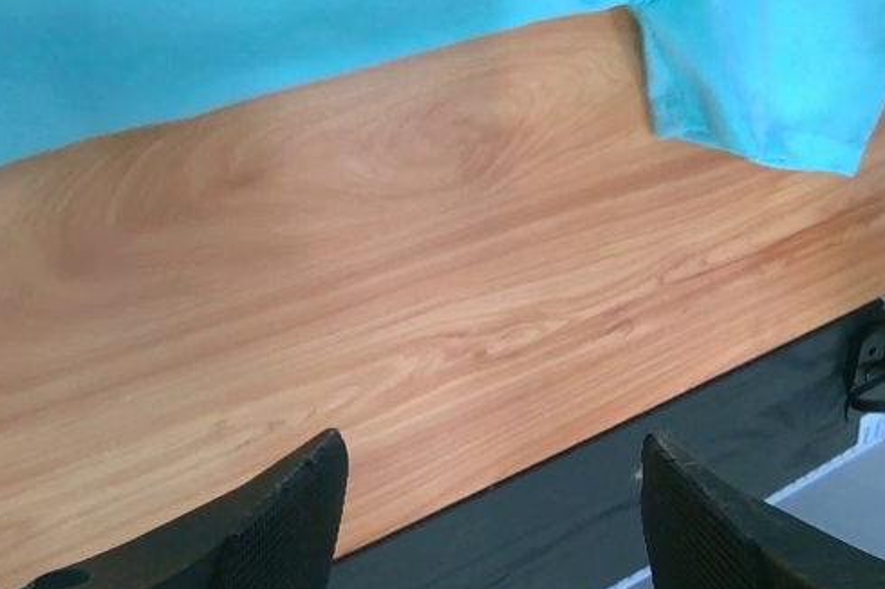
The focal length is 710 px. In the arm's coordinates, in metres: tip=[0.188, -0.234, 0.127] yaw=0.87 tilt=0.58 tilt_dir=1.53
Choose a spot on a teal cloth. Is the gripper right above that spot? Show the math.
Teal cloth: at (64, 28)
Going straight down, the gripper lands at: (333, 257)
Offset right in the picture ≈ -0.062 m
Offset up in the picture ≈ 0.076 m
Picture right, in the arm's axes = (cos(yaw), sin(yaw)) = (cos(0.87), sin(0.87)) = (0.645, 0.764)
Picture up, in the arm's axes = (-sin(yaw), cos(yaw)) = (-0.764, 0.645)
Move = offset right × picture right + offset up × picture up = -0.062 × (0.645, 0.764) + 0.076 × (-0.764, 0.645) = (-0.098, 0.002) m
Goal = tip + move = (0.188, -0.234) + (-0.098, 0.002) = (0.090, -0.232) m
Length of the move = √((-0.098)² + 0.002²) = 0.098 m
Lined up (within 0.02 m)? 0.098 ≥ 0.02, so no
